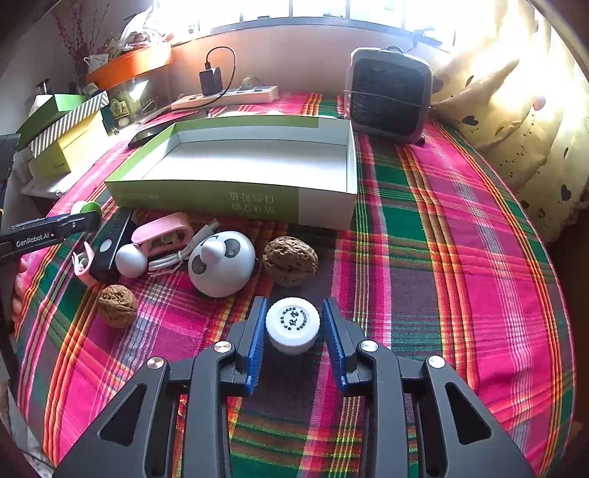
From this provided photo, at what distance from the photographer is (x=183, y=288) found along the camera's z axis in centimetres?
13.8

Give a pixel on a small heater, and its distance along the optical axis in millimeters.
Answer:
(390, 96), 224 millimeters

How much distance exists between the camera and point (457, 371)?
0.314 ft

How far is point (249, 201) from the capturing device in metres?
0.16

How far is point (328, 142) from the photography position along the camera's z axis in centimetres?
25.4

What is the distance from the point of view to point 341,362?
0.07 m

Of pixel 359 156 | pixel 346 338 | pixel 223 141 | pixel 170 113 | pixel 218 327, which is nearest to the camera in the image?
pixel 346 338

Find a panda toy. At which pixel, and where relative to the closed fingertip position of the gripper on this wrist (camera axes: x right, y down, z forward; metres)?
(221, 263), offset (-0.043, -0.027, -0.001)

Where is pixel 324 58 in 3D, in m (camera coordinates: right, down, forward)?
(0.080, -0.469, 0.416)

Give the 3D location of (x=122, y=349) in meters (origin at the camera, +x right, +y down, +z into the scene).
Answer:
(-0.112, 0.068, 0.107)

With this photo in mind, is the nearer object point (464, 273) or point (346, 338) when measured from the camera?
point (346, 338)

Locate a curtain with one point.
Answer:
(515, 110)

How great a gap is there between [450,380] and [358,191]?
0.582ft

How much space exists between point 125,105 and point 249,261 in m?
0.66

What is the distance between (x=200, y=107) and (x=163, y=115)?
11.1cm

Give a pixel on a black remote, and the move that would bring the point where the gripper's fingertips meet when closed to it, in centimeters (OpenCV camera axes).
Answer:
(110, 245), offset (-14.2, -3.8, 0.5)

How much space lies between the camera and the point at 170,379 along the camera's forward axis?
6.1cm

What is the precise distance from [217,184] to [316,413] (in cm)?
15.6

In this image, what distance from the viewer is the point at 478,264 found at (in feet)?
0.47

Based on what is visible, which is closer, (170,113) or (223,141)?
(223,141)

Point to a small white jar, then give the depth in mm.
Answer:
(293, 324), 106 mm

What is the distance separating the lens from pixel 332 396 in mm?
97
